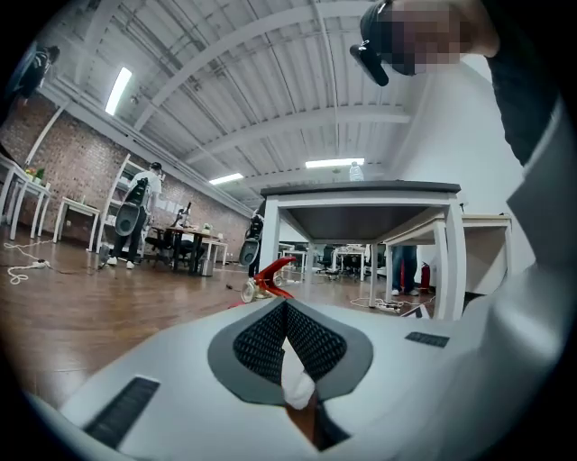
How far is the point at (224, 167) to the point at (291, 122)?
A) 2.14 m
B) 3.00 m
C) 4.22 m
A) 2.14 m
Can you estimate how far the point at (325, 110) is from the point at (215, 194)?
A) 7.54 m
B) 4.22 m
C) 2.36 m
B) 4.22 m
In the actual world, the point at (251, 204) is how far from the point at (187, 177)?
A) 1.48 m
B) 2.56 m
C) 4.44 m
B) 2.56 m
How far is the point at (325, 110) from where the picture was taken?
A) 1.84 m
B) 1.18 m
A) 1.84 m
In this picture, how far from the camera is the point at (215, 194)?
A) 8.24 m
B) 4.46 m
B) 4.46 m
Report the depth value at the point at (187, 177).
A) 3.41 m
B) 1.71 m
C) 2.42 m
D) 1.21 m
A) 3.41 m
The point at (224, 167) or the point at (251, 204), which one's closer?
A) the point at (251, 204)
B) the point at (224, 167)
B) the point at (224, 167)
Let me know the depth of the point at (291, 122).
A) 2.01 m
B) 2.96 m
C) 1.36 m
A) 2.01 m
